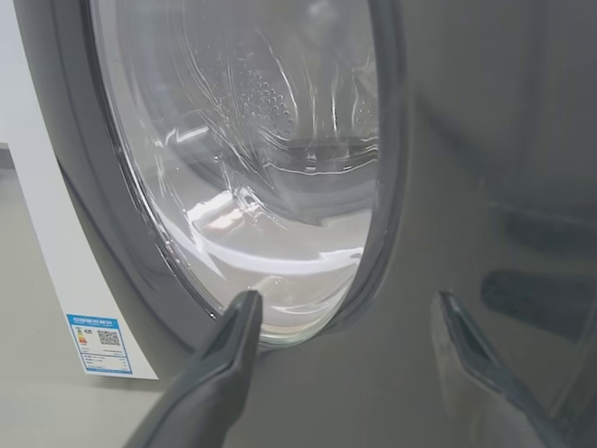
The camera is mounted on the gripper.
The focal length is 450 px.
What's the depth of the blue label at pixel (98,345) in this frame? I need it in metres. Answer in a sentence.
From where the picture was taken, the blue label at pixel (98,345) is about 0.583m away.

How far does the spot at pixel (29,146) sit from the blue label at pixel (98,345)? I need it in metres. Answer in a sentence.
As the crow flies, the blue label at pixel (98,345) to the spot at pixel (29,146) is 0.267m.

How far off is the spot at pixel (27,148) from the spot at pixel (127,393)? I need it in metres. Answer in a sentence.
Measured point to point, the spot at pixel (127,393) and the spot at pixel (27,148) are 0.352m apart.

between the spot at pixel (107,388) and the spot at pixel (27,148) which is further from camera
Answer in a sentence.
Checking the spot at pixel (107,388) against the spot at pixel (27,148), the farther from the camera turns out to be the spot at pixel (107,388).

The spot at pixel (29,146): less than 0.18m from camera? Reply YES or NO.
NO

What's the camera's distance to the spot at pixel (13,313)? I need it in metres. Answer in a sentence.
The distance from the camera to the spot at pixel (13,313) is 0.759m.

